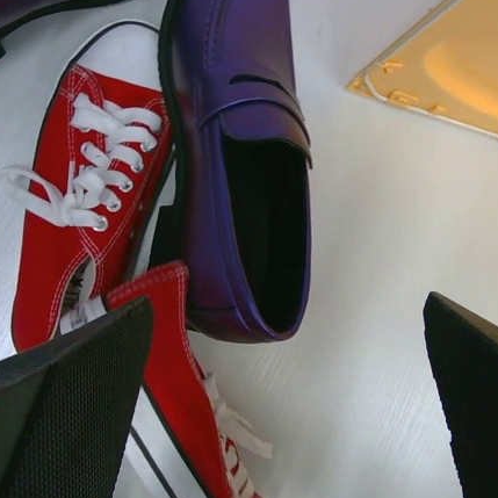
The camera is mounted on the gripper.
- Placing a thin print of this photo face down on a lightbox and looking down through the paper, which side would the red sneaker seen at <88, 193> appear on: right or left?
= right
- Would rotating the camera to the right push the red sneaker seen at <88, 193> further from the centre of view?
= yes
